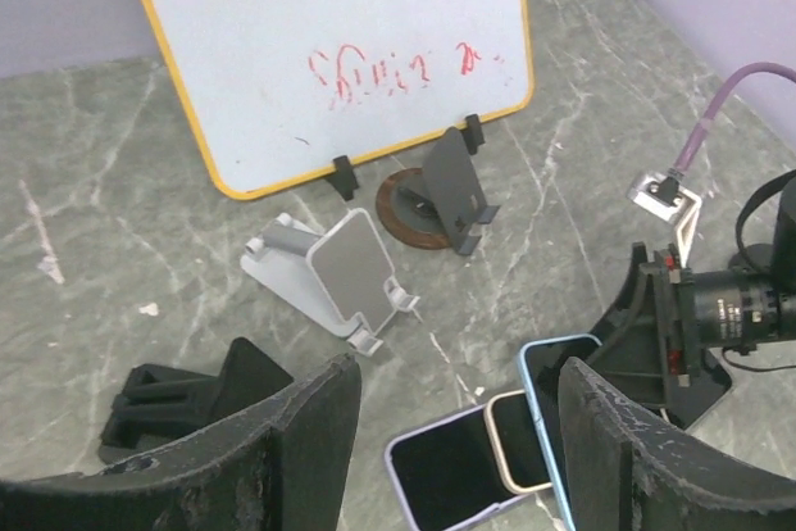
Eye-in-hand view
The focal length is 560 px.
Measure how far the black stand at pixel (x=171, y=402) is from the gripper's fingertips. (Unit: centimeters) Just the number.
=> 29.1
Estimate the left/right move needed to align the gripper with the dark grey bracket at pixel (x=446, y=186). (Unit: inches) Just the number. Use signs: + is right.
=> -1.0
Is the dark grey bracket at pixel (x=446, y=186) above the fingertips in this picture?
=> yes
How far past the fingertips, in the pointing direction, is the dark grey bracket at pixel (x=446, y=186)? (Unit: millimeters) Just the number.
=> 292
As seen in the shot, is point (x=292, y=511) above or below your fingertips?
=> below
